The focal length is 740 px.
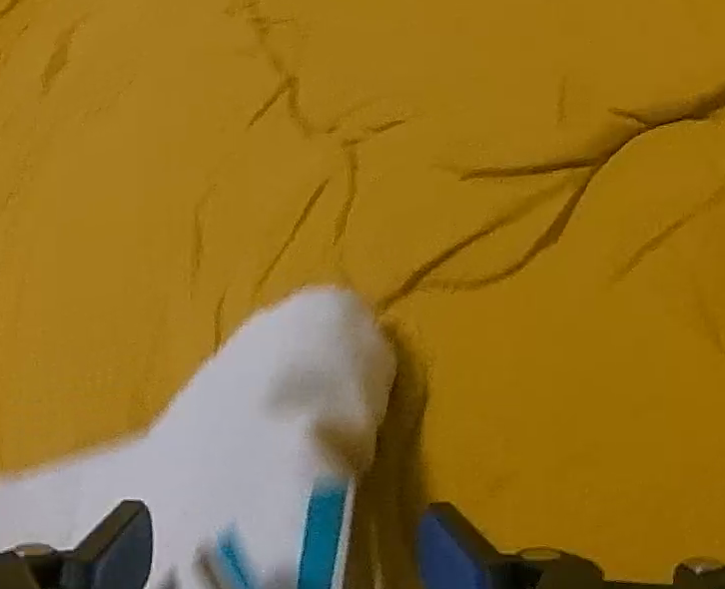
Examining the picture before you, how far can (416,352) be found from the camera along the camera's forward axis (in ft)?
0.778

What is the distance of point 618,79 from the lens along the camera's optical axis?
9.02 inches

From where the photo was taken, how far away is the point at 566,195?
0.748 feet

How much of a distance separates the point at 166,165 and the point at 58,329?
0.370ft

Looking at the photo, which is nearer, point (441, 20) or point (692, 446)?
point (692, 446)

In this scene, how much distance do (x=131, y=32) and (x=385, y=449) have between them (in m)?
0.470

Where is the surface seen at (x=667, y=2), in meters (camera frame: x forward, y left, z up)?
(0.227, -0.105, 0.100)

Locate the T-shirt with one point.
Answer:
(256, 428)

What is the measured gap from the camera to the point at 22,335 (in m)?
0.434

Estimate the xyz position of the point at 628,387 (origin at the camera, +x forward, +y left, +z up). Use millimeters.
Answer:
(188, -70, -24)

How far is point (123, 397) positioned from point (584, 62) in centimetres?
24.4

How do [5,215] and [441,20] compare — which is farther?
[5,215]

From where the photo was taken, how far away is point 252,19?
42.5 centimetres

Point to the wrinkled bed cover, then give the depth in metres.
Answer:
(596, 68), 0.237 metres

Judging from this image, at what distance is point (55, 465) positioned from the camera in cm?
31.9

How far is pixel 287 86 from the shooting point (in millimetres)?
364

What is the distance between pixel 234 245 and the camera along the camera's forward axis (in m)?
0.331

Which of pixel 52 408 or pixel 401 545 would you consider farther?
pixel 52 408

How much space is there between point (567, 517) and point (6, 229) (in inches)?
19.76
